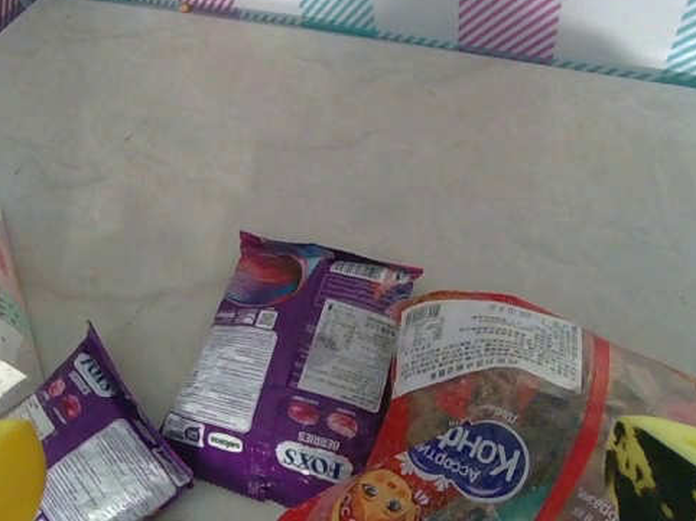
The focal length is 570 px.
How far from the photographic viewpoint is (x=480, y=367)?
0.882 ft

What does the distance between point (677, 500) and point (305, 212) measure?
0.38 metres

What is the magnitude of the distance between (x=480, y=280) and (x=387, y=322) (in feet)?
0.25

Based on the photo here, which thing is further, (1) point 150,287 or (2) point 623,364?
(1) point 150,287

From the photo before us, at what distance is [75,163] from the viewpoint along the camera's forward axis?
52.1 cm

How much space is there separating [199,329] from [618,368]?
0.27m

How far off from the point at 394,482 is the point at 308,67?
41.8cm

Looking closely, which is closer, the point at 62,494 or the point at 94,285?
the point at 62,494

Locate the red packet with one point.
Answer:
(494, 463)

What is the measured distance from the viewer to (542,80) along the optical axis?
48.3 centimetres

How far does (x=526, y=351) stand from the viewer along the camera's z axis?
0.27m

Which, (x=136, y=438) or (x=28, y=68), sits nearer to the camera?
(x=136, y=438)

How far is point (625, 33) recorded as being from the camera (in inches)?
18.20

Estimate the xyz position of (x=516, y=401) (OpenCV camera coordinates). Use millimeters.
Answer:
(71, 60, 247)

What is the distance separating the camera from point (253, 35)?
588 mm

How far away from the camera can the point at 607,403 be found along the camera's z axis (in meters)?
0.25

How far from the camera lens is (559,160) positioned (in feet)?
1.42

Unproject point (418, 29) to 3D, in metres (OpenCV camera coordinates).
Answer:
(0.068, -0.226, 0.548)
